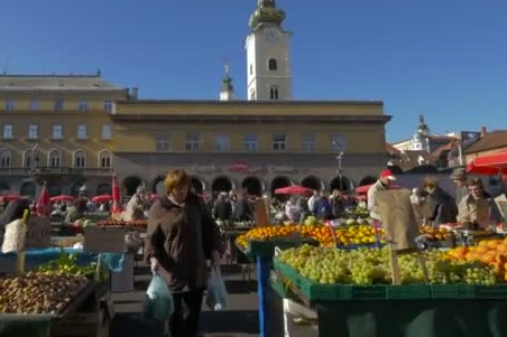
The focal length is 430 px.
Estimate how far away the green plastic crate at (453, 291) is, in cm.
314.5
